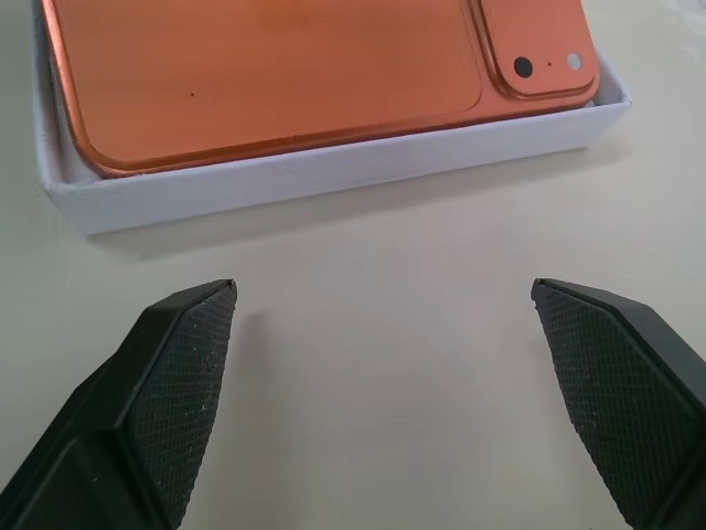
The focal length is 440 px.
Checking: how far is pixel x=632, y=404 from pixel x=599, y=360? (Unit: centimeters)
1.0
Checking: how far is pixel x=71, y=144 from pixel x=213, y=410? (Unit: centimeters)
7.8
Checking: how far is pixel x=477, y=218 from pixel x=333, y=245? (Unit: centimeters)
5.0
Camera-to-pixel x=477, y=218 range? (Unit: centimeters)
14.3
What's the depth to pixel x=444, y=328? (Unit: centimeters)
12.1
